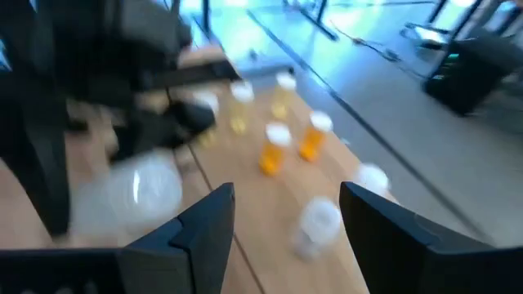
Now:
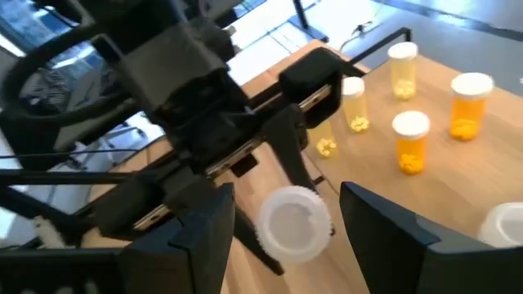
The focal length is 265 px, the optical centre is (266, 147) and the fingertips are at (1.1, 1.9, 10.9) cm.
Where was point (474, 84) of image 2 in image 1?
[321, 120]
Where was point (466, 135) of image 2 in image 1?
[309, 157]
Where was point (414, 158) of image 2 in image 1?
[273, 162]
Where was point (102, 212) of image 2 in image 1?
out of view
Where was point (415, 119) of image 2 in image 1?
[281, 132]
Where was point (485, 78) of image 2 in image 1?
[328, 120]
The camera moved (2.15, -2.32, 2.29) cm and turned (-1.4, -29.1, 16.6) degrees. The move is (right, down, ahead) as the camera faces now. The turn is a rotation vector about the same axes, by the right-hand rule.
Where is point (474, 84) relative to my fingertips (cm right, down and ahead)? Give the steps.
Same point in image 1: (321, 120)
Lens distortion: small
With the camera's turn undone = (321, 120) rotated by (1.4, 29.1, -16.6) degrees = (477, 63)
Shift in y = 63 − 84 = -21 px
Pixels from centre = 63 − 147 = -84 px
Depth = (focal length × move down − pixels from centre × move ahead) ÷ shift = (265 × (-2.32) − (-84) × 2.29) ÷ (-21) = (-614.8 − (-192.36)) ÷ (-21) = -422.44 ÷ (-21) = 20.1 cm
Right of the camera ≈ 16.0 cm
Down from the camera ≈ -4.8 cm
From the fingertips = (right, down, depth) − fingertips = (16.0, -4.8, 20.1) − (1.1, 1.9, 10.9) = (14.9, -6.7, 9.2) cm
Is that point where the fingertips would close? no
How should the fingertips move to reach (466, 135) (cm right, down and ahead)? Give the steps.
Same point in image 1: (309, 157)
Lens distortion: small
With the camera's turn undone = (309, 157) rotated by (1.4, 29.1, -16.6) degrees = (473, 113)
Shift in y = 113 − 135 = -22 px
Pixels from centre = 113 − 147 = -34 px
Depth = (focal length × move down − pixels from centre × move ahead) ÷ shift = (265 × (-2.32) − (-34) × 2.29) ÷ (-22) = (-614.8 − (-77.86)) ÷ (-22) = -536.94 ÷ (-22) = 24.4 cm
Right of the camera ≈ 18.6 cm
Down from the camera ≈ -1.1 cm
From the fingertips = (right, down, depth) − fingertips = (18.6, -1.1, 24.4) − (1.1, 1.9, 10.9) = (17.5, -3.0, 13.5) cm
Is that point where the fingertips would close? no
